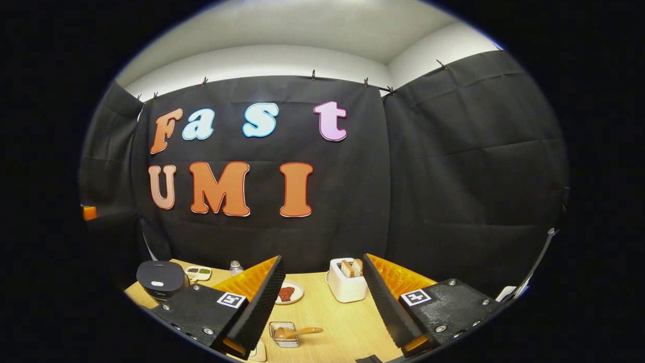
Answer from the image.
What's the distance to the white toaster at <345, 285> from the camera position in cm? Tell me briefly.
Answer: Estimated at 48.4 centimeters.
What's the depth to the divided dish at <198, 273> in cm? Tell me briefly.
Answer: 56.0 centimeters from the camera.
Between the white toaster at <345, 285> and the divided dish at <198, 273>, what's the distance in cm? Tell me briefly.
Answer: Just about 76.7 centimeters.
